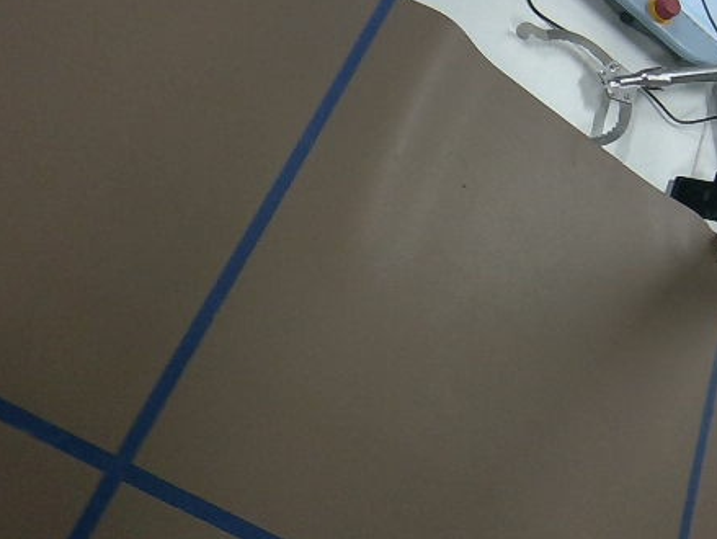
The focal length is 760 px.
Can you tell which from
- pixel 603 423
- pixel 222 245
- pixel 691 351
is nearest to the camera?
pixel 222 245

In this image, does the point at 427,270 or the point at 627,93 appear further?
the point at 627,93

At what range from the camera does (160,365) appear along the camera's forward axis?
0.455 metres

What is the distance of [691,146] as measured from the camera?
2.764 ft

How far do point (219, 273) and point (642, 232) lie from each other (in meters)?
0.366

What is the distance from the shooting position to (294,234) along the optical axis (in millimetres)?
507

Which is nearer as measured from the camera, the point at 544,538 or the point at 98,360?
the point at 98,360

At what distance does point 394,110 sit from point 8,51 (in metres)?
0.256

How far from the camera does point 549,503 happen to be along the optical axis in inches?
21.16

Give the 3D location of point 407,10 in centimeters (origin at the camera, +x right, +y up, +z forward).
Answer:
(3.8, 20.4, 58.7)

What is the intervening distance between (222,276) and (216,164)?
0.075 meters

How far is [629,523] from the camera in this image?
561 mm

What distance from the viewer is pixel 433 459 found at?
0.510 meters

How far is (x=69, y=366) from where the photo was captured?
0.436 m

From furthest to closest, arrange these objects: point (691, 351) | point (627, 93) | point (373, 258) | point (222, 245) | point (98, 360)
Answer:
point (627, 93) → point (691, 351) → point (373, 258) → point (222, 245) → point (98, 360)

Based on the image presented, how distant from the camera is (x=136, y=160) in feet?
1.563

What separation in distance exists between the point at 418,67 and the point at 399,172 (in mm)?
91

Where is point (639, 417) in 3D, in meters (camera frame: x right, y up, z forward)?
(0.220, -0.116, 0.588)

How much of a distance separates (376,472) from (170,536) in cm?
12.9

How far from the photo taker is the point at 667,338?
2.029ft

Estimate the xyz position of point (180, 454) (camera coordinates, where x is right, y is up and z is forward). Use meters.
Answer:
(-0.101, -0.106, 0.448)

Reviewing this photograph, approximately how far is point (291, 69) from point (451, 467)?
11.69 inches

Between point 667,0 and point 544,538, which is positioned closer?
point 544,538
